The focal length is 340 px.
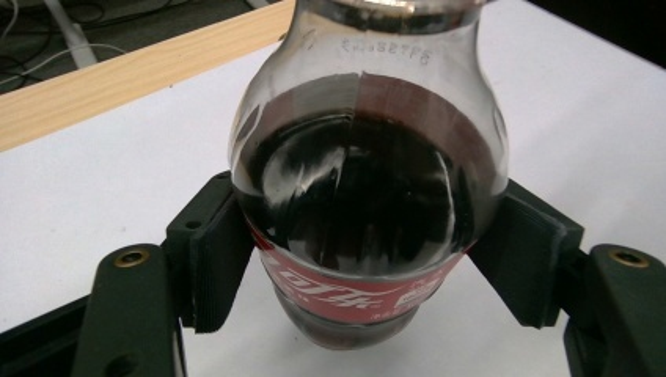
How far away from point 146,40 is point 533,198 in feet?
4.963

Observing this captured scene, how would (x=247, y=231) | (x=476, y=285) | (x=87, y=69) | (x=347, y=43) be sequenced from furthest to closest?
(x=87, y=69), (x=476, y=285), (x=247, y=231), (x=347, y=43)

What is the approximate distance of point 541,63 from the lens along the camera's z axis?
324 mm

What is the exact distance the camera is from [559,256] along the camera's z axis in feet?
0.249

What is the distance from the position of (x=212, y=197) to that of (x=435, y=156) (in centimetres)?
5.5

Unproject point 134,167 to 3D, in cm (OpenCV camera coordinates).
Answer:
(-13.8, -1.5, 23.6)

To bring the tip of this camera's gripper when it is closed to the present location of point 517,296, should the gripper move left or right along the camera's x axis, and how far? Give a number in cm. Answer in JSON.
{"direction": "right", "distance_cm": 3.7}

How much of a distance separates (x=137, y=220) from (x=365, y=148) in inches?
7.65

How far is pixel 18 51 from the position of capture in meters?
1.204

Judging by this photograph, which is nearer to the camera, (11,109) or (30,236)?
(30,236)

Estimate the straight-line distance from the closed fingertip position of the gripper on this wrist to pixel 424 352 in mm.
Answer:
109

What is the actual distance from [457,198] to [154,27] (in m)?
1.572

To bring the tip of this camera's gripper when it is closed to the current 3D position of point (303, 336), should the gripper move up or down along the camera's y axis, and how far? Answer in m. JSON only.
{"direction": "down", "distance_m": 0.071}

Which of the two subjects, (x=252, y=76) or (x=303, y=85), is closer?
(x=303, y=85)

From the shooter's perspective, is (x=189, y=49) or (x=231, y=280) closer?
(x=231, y=280)

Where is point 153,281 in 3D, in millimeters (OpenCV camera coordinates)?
(-33, 17, 62)

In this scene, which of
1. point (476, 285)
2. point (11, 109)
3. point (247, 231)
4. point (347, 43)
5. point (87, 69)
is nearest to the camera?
point (347, 43)

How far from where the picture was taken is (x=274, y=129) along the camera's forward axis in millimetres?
77

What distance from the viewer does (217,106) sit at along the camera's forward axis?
0.893 ft

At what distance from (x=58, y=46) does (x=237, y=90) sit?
4.543ft

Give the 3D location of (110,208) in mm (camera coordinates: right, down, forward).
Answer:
(-142, 12, 217)

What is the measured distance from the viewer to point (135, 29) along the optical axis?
130.3 cm

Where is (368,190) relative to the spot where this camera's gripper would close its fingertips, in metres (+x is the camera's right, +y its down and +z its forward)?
(-0.002, -0.007, -0.043)

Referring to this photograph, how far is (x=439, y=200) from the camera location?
0.073 metres

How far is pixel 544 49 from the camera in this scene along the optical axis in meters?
0.338

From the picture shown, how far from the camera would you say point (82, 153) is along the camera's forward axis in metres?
0.241

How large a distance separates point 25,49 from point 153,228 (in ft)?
4.929
